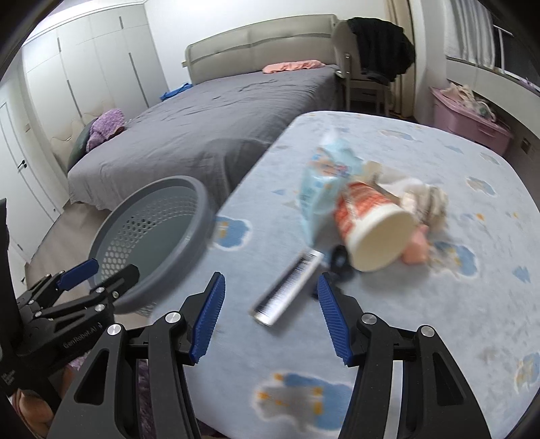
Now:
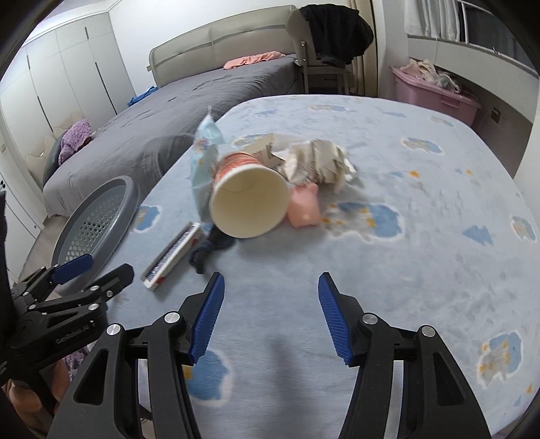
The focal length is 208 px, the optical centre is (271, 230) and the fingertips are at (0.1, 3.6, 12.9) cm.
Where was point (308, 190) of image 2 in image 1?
[420, 230]
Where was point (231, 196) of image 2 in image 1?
[376, 235]
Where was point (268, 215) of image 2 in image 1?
[391, 252]
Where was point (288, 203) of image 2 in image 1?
[408, 242]
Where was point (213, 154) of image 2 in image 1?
[345, 182]
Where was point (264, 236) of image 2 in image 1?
[382, 271]
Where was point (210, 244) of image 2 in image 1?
[334, 276]
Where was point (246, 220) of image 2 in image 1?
[375, 256]
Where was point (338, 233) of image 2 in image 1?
[438, 271]
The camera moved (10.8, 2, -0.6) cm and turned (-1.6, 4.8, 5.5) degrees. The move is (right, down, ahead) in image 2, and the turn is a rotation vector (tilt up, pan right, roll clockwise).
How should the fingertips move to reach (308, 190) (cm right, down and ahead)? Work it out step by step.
Same point in image 1: (420, 230)
Lens distortion: too large to triangulate
Depth ≈ 19.8 cm
Right of the camera = (x - centre x) * depth / focal length = (308 - 271) * 19.8 / 208 = 3.5 cm
Down from the camera = (y - centre y) * depth / focal length = (190 - 230) * 19.8 / 208 = -3.8 cm
Offset = (right, down, depth) - fingertips = (3.5, -3.8, 19.8) - (0.1, 3.6, 12.9) = (3.4, -7.4, 6.9) cm
Between the fingers? no
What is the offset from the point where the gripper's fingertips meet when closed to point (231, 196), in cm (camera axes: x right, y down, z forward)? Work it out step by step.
Same point in image 1: (376, 235)
Lens distortion: too large to triangulate
Depth ≈ 17.2 cm
Right of the camera = (x - centre x) * depth / focal length = (231 - 271) * 17.2 / 208 = -3.3 cm
Down from the camera = (y - centre y) * depth / focal length = (196 - 230) * 17.2 / 208 = -2.8 cm
Offset = (right, down, depth) - fingertips = (-3.3, -2.8, 17.2) - (0.1, 3.6, 12.9) = (-3.4, -6.4, 4.3) cm
Between the fingers? no
